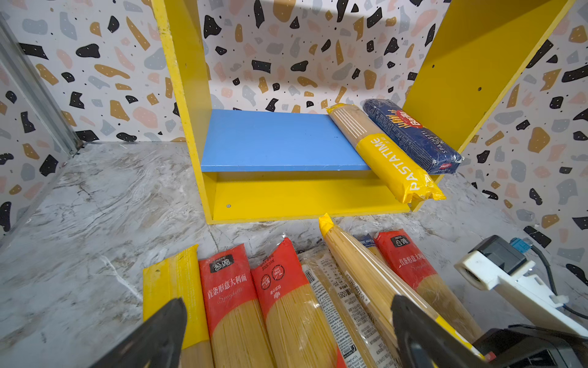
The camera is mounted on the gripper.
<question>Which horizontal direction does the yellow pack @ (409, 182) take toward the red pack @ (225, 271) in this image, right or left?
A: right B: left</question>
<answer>B: left</answer>
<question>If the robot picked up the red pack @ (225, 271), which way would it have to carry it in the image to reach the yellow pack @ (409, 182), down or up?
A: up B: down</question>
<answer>A: up</answer>
